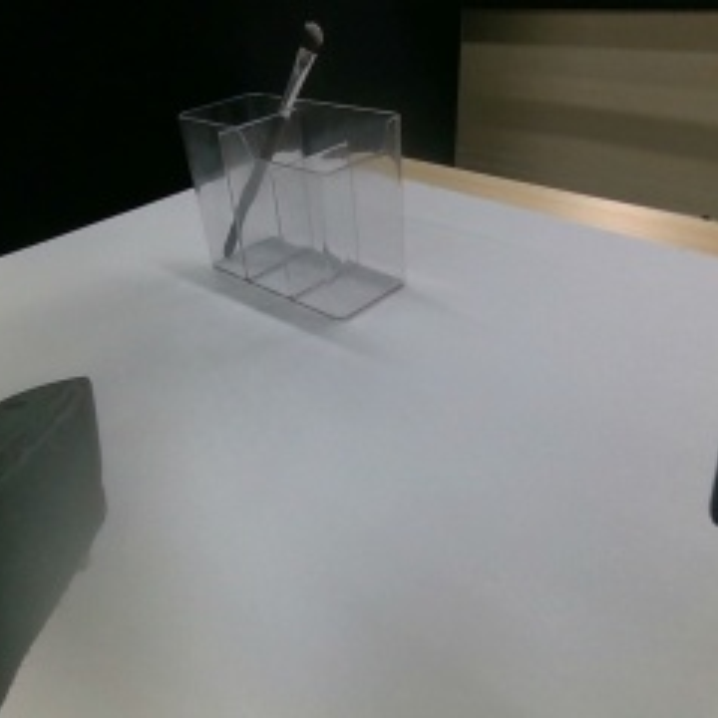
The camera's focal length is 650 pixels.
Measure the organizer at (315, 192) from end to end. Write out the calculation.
True size ≈ 11.5 cm
Edges: (291, 109), (291, 297)
Size in the image = 297 − 109 = 188 px
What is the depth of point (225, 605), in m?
0.217
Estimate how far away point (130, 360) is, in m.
0.350
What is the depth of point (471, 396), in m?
0.299
